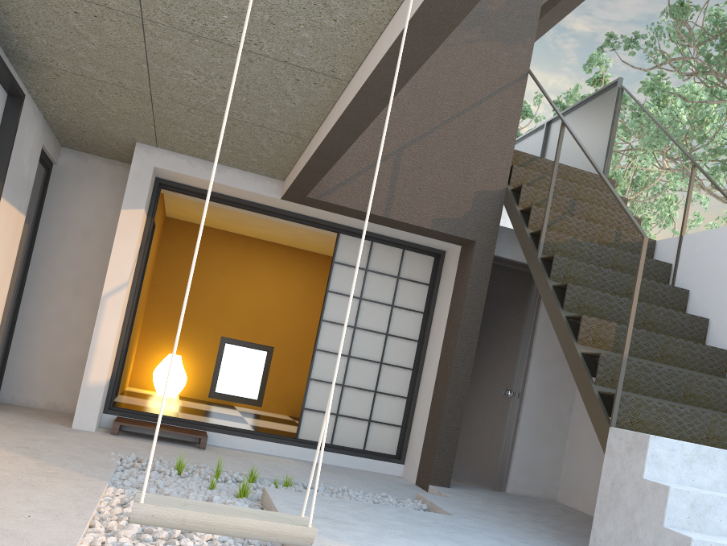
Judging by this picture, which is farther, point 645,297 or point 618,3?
point 618,3

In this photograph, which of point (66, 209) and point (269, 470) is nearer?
point (269, 470)

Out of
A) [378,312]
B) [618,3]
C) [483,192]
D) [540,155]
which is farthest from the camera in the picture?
[618,3]

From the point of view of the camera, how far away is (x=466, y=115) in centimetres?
584

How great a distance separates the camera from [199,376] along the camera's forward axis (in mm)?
8483

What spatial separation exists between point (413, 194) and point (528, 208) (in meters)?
0.90

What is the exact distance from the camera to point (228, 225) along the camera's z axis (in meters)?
8.28

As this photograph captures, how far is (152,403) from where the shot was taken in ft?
22.6

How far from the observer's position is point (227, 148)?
514cm

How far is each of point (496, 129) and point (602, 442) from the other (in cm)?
298

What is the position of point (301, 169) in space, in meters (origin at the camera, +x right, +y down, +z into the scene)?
(-0.40, -0.67, 4.72)

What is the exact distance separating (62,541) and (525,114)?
1112cm

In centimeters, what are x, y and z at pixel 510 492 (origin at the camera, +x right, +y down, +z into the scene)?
(126, 189, 598)

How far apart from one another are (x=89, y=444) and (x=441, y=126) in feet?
11.6

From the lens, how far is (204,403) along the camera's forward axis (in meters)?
8.01

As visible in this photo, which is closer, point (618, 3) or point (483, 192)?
point (483, 192)

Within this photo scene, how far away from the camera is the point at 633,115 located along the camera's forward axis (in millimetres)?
9884

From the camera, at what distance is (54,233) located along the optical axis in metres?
6.03

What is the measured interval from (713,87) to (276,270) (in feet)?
17.1

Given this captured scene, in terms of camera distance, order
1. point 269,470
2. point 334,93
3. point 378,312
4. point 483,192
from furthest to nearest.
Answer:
point 378,312, point 483,192, point 269,470, point 334,93

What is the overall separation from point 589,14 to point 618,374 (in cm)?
1768

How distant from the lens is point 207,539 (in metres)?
3.03

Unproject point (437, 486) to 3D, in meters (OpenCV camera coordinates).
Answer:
(0.58, 1.68, 5.46)
